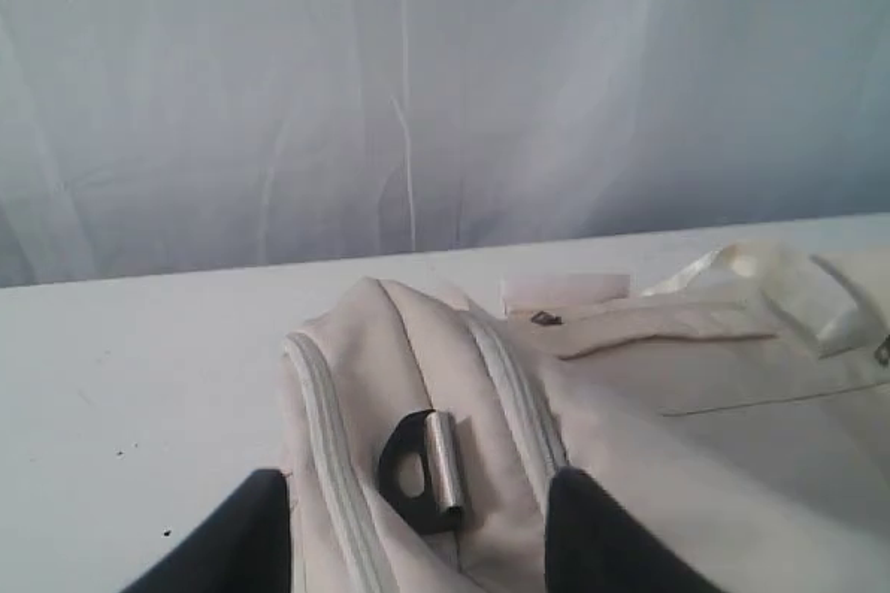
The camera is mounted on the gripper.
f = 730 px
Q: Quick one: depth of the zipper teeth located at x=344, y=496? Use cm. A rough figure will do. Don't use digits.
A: twenty-seven centimetres
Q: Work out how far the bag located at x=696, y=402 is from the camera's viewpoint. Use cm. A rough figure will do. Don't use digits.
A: forty-four centimetres
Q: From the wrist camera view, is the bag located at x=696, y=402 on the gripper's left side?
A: nope
